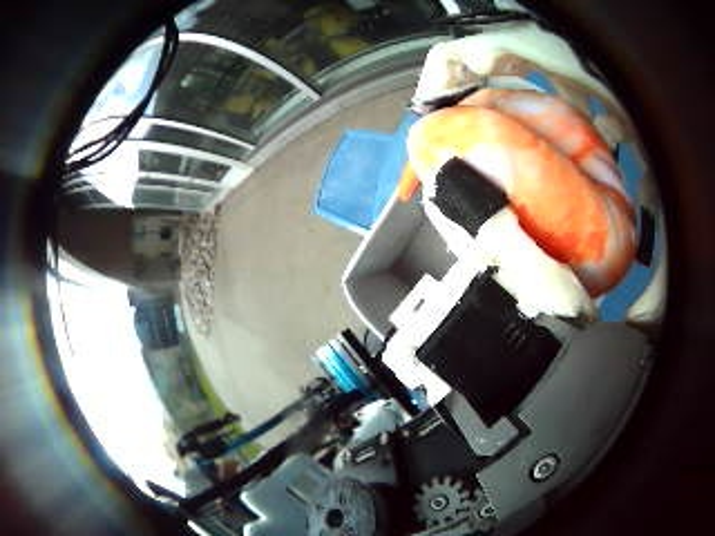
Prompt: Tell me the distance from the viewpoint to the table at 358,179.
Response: 2.4 ft.

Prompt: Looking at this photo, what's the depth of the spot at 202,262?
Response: 11.3 ft.

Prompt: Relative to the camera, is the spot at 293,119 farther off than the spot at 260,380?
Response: No.

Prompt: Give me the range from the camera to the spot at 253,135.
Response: 5.2 ft.

